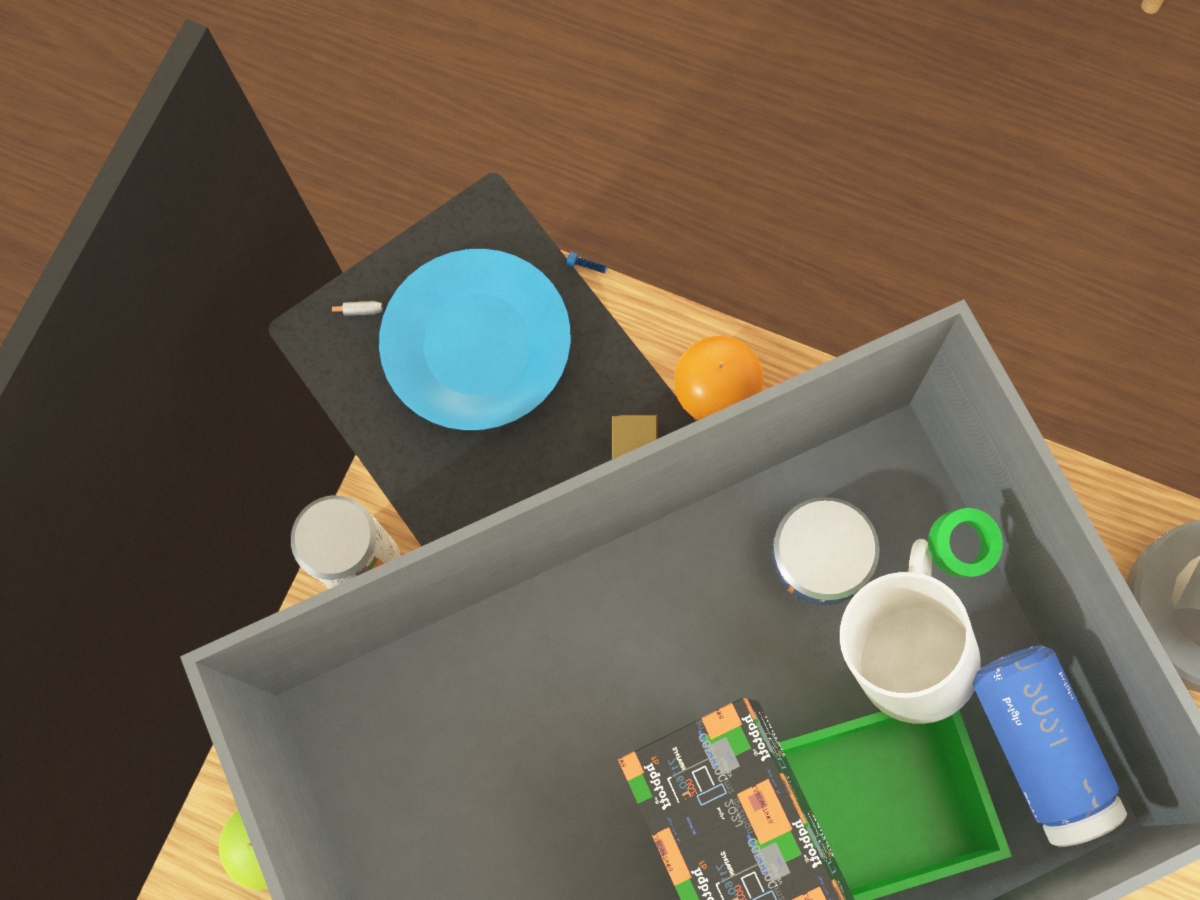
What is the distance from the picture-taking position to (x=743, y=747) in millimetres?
1034

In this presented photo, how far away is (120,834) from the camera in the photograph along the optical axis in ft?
5.646

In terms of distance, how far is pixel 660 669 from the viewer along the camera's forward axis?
1.192 meters

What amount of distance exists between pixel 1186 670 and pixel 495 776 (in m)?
0.552

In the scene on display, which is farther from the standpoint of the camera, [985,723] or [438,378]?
[438,378]

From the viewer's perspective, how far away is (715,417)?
1021mm

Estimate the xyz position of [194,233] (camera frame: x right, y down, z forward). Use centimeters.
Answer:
(-36.4, -19.5, 131.0)

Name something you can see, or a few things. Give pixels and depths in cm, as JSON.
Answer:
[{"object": "can", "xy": [825, 551], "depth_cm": 117.7}, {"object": "mug", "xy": [911, 643], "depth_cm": 111.1}]

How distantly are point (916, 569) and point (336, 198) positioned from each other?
1.491 metres

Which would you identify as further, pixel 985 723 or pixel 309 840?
pixel 985 723

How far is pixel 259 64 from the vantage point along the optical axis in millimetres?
2382

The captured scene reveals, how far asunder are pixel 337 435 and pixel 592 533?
0.820m

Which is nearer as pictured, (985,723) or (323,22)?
(985,723)

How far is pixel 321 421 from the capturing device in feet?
5.993

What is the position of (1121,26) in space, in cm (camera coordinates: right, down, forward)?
(83.5, -67.8, 233.6)

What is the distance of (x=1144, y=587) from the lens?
1.162 meters

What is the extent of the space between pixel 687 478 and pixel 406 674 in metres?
0.287

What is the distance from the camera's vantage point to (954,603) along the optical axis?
1.048 meters
